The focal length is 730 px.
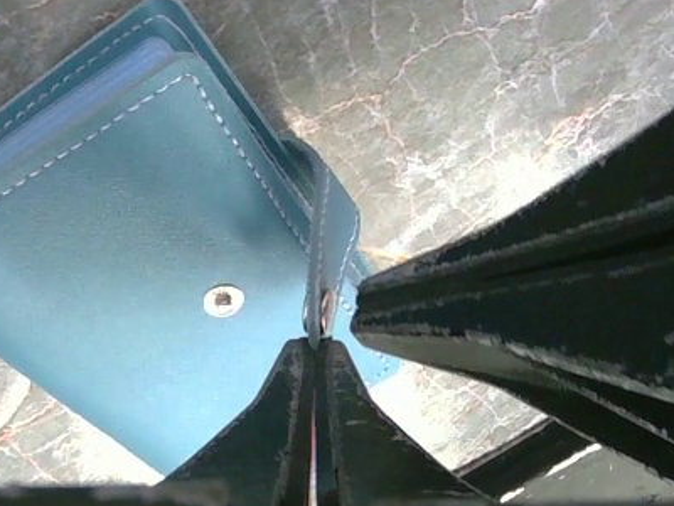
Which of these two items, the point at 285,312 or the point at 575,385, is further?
the point at 285,312

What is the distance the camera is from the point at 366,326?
5.28 inches

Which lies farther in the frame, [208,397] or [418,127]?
[418,127]

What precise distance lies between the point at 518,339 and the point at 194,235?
0.067 metres

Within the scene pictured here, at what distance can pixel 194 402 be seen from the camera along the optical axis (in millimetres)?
166

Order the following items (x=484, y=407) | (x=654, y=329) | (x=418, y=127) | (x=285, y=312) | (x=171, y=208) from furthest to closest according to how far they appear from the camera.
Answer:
(x=484, y=407) → (x=418, y=127) → (x=285, y=312) → (x=171, y=208) → (x=654, y=329)

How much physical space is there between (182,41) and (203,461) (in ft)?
0.294

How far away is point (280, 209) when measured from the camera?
0.466 ft

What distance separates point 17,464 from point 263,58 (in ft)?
0.407

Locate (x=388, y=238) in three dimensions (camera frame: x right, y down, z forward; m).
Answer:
(0.014, -0.004, 0.203)

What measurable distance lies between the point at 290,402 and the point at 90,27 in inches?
3.42

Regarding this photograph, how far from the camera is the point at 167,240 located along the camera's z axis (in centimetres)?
13.9

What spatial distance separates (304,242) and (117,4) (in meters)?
0.060

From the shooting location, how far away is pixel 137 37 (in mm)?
141

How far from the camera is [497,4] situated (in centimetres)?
17.9

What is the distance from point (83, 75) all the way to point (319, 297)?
63 millimetres

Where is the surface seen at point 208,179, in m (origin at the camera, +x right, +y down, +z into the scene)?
(-0.024, -0.014, 0.135)

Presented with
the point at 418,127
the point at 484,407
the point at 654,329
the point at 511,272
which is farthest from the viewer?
the point at 484,407

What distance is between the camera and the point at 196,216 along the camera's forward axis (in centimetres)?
13.8

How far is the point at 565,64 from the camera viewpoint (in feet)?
0.645

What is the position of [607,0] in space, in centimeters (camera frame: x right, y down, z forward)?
(7.0, -6.6, 19.2)

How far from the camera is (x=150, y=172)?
13.2cm
